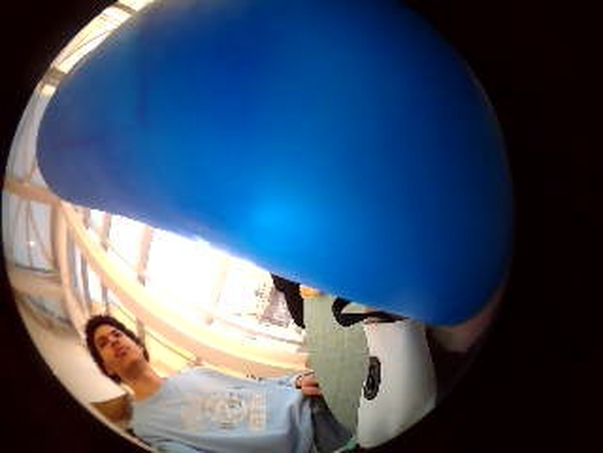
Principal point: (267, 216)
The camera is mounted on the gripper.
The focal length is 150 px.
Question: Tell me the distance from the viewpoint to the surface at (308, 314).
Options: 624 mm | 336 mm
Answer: 336 mm

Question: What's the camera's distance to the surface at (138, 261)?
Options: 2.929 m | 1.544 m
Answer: 1.544 m

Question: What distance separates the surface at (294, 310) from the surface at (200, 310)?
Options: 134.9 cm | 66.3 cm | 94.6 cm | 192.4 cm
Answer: 134.9 cm

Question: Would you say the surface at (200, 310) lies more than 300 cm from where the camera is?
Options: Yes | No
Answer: No

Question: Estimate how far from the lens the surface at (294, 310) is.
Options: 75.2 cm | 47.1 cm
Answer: 75.2 cm

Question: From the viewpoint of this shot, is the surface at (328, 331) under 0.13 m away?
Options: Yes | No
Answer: No

